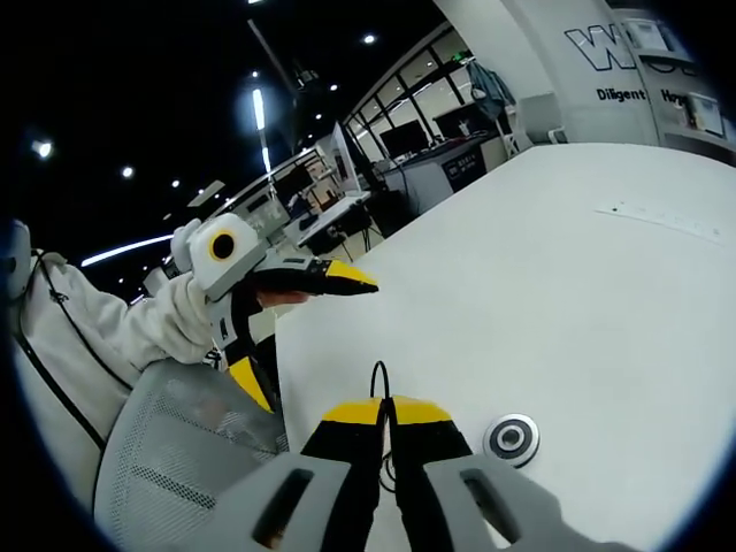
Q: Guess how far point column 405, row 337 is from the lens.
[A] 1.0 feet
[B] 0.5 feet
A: [A] 1.0 feet
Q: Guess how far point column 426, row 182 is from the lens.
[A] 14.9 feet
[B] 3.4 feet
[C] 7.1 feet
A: [C] 7.1 feet
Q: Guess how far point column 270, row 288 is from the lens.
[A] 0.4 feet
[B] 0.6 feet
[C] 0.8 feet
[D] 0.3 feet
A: [C] 0.8 feet
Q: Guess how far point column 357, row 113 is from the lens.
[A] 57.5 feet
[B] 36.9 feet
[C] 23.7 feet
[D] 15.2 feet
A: [D] 15.2 feet
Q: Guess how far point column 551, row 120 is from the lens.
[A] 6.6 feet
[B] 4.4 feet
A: [B] 4.4 feet
